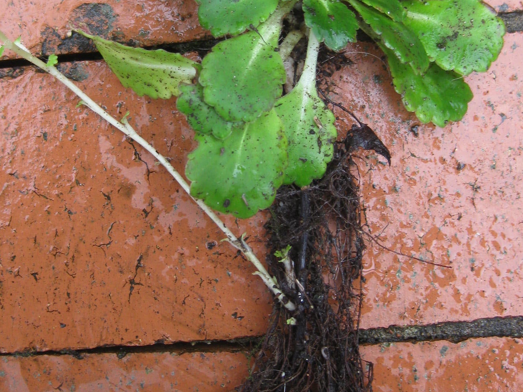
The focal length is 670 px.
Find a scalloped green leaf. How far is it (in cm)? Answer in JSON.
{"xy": [146, 68], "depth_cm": 25.4}
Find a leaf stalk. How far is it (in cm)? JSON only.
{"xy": [138, 139], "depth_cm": 26.6}
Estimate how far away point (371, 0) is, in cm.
24.7
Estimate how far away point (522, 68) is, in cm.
27.7
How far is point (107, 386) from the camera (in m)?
0.279
